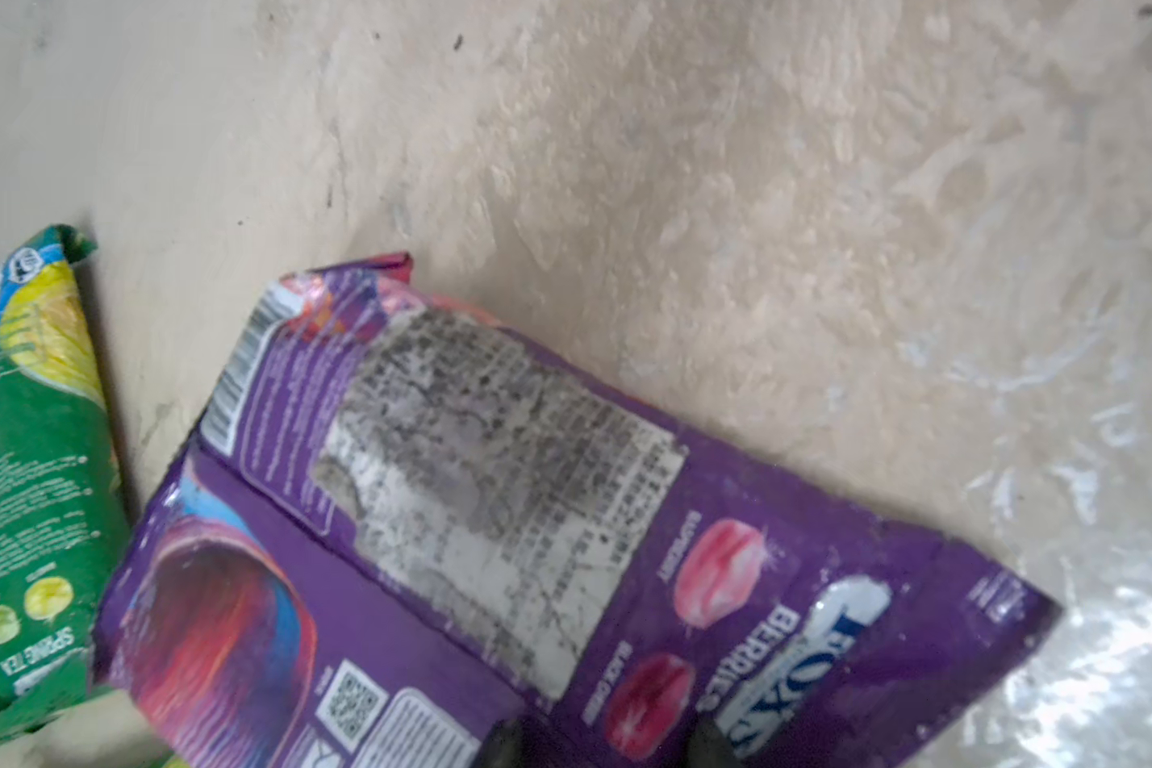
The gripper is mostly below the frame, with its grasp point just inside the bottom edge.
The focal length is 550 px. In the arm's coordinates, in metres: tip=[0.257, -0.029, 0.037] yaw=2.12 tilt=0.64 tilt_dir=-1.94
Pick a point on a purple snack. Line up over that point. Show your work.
Purple snack: at (510, 489)
Where the gripper would land: (599, 759)
Offset right in the image: about -0.011 m
Offset up in the image: about 0.045 m
Image right, in the arm's axes = (cos(yaw), sin(yaw)) = (cos(2.12), sin(2.12)) = (-0.522, 0.853)
Image up, in the arm's axes = (-sin(yaw), cos(yaw)) = (-0.853, -0.522)
Move = offset right * image right + offset up * image up = -0.011 * (-0.522, 0.853) + 0.045 * (-0.853, -0.522) = (-0.033, -0.033) m
Goal = tip + move = (0.257, -0.029) + (-0.033, -0.033) = (0.224, -0.062) m
Distance to move = sqrt((-0.033)^2 + (-0.033)^2) = 0.047 m
Lined up to begin with (within 0.02 m)? 0.047 >= 0.02, so no
